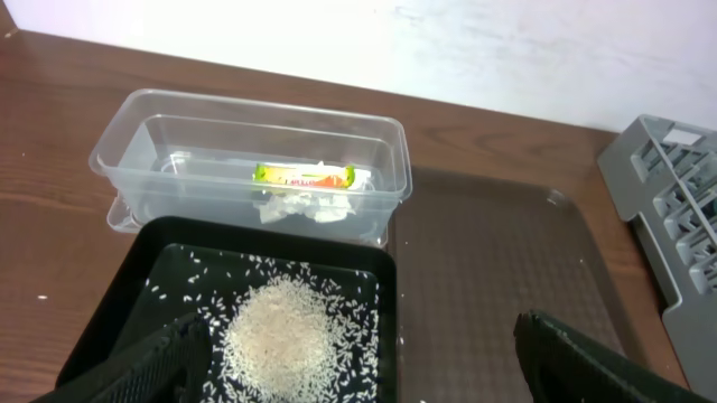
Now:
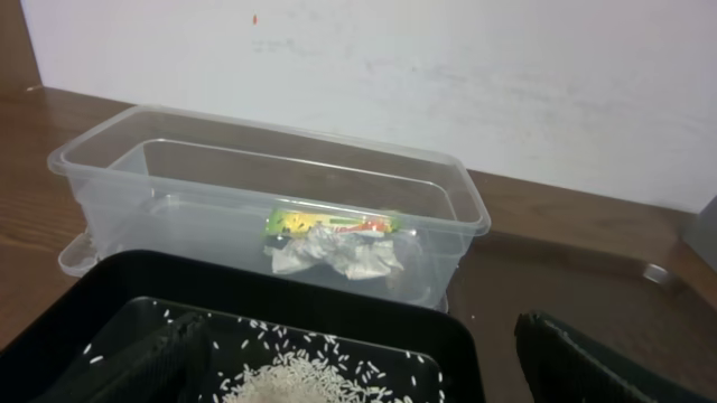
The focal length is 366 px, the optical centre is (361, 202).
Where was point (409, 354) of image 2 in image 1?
[358, 272]
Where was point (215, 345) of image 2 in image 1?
[228, 274]
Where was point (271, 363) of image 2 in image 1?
[266, 284]
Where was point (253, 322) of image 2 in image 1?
[251, 257]
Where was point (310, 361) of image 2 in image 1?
[291, 281]
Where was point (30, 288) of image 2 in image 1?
[94, 242]
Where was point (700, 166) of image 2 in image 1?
[628, 94]
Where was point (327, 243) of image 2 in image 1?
[297, 205]
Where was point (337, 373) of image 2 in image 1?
[309, 288]
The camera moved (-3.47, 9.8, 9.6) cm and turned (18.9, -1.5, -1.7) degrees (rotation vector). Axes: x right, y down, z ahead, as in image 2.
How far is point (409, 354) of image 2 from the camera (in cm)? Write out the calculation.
Match in image 1: (358, 272)
Lens distortion: small
With the camera's turn undone = (358, 272) rotated by (-18.9, 1.5, 1.7) degrees = (364, 411)
Disparity in y = 411 − 354 = 57 px
Pixels from centre = 411 − 202 = 209 px
Depth = (focal length × move down − pixels from centre × move ahead) ÷ disparity = (366 × 9.8 − 209 × 9.6) ÷ 57 = (3586.8 − 2006.4) ÷ 57 = 1580.4 ÷ 57 = 27.7 cm
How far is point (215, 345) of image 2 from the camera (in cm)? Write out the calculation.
Match in image 1: (228, 274)
Lens distortion: small
With the camera's turn undone = (228, 274) rotated by (-18.9, 1.5, 1.7) degrees = (218, 407)
Disparity in y = 407 − 345 = 62 px
Pixels from centre = 407 − 202 = 205 px
Depth = (focal length × move down − pixels from centre × move ahead) ÷ disparity = (366 × 9.8 − 205 × 9.6) ÷ 62 = (3586.8 − 1968) ÷ 62 = 1618.8 ÷ 62 = 26.1 cm
